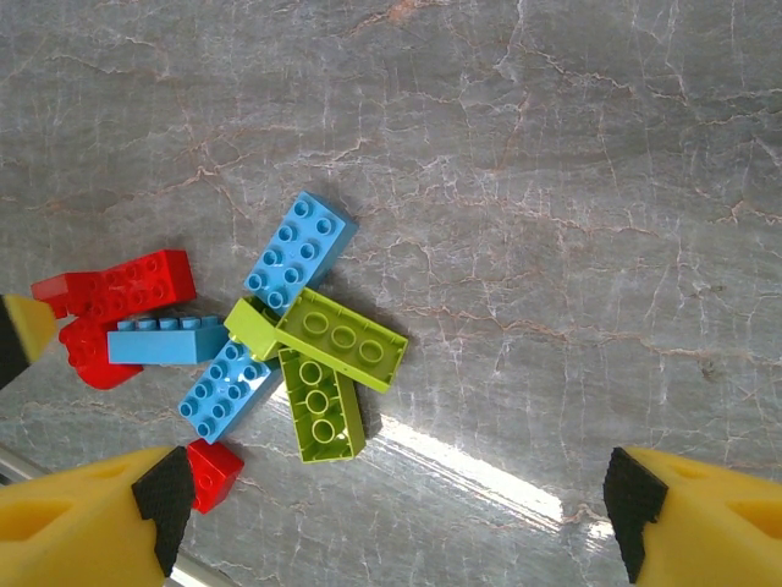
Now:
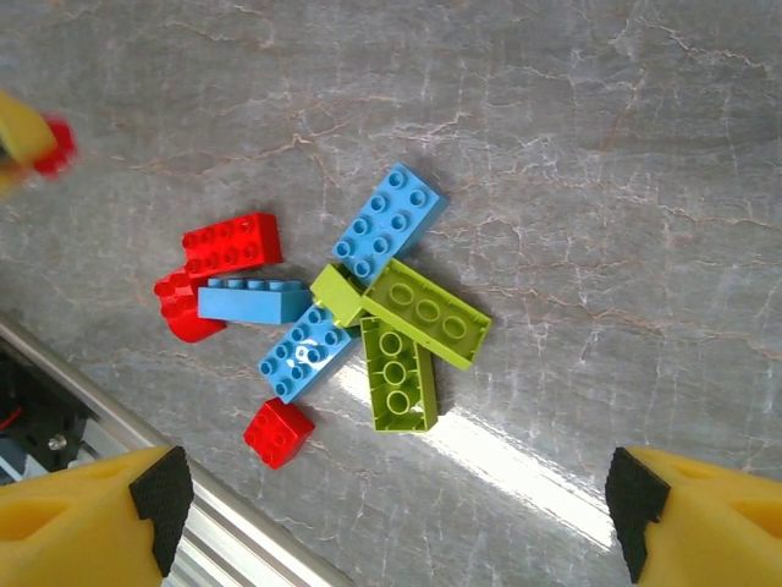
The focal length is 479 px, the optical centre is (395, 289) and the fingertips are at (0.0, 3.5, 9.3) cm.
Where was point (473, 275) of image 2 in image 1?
[387, 296]
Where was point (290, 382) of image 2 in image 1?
[212, 421]
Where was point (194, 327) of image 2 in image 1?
[108, 372]
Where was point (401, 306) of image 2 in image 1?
[316, 335]
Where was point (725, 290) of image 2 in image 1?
[617, 293]
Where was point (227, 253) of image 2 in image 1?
[136, 294]
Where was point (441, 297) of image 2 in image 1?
[357, 322]
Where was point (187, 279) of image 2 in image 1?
[95, 324]
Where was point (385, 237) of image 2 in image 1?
[296, 267]
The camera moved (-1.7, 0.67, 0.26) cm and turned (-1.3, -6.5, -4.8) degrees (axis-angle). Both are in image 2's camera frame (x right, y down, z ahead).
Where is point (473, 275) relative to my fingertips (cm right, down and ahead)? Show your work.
In image 1: (387, 296)
Lens distortion: small
Corrected for the turn = (387, 296) rotated by (1.3, 6.5, 4.8) degrees = (441, 287)
Disparity in x = 441 - 473 = -32 px
Pixels from centre = 441 - 395 = 46 px
Depth = (focal length · move right - pixels from centre · move ahead) / disparity = (479 · (-1.7) - 46 · 0.26) / (-32) = (-814.3 - 11.96) / (-32) = -826.26 / (-32) = 25.8 cm
Right of the camera = (x - centre x) · depth / focal length = (473 - 395) · 25.8 / 479 = 4.2 cm
Down from the camera = (y - centre y) · depth / focal length = (275 - 289) · 25.8 / 479 = -0.8 cm
Offset = (right, down, depth) - fingertips = (4.2, -0.8, 25.8) - (0.0, 3.5, 9.3) = (4.2, -4.3, 16.5) cm
Would the fingertips close on that exact spot? no
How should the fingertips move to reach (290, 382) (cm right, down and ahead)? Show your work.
In image 1: (212, 421)
Lens distortion: small
Corrected for the turn = (212, 421) rotated by (1.3, 6.5, 4.8) degrees = (263, 392)
Disparity in x = 263 - 290 = -27 px
Pixels from centre = 263 - 395 = -132 px
Depth = (focal length · move right - pixels from centre · move ahead) / disparity = (479 · (-1.7) - (-132) · 0.26) / (-27) = (-814.3 - (-34.32)) / (-27) = -779.98 / (-27) = 28.9 cm
Right of the camera = (x - centre x) · depth / focal length = (290 - 395) · 28.9 / 479 = -6.3 cm
Down from the camera = (y - centre y) · depth / focal length = (382 - 289) · 28.9 / 479 = 5.6 cm
Offset = (right, down, depth) - fingertips = (-6.3, 5.6, 28.9) - (0.0, 3.5, 9.3) = (-6.3, 2.1, 19.6) cm
Would the fingertips close on that exact spot? no
